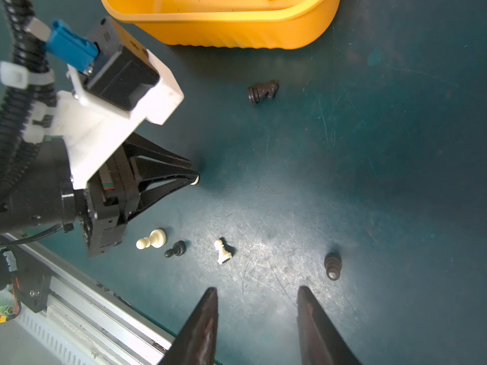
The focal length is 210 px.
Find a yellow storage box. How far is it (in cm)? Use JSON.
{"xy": [233, 24], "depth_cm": 17.4}
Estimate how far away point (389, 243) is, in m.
0.190
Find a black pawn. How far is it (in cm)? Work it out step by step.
Location: (332, 262)
Opposite edges: (333, 252), (333, 280)
Size in pixels = 280 - 252 = 28 px
Actual size ≈ 2.7 cm
Distance from the camera = focal length * actual size / size in pixels = 210 * 2.7 / 28 = 20.2 cm
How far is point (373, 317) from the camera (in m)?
0.195
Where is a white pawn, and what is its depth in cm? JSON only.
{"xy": [157, 239], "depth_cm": 26.2}
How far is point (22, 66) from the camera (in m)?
0.093
